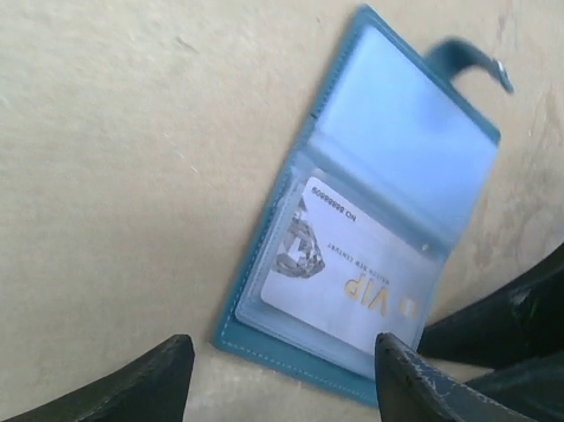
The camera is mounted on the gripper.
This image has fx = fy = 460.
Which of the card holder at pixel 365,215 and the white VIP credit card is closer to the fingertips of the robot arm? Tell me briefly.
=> The white VIP credit card.
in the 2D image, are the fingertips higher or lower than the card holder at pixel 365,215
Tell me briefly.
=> The fingertips are lower in the 2D image.
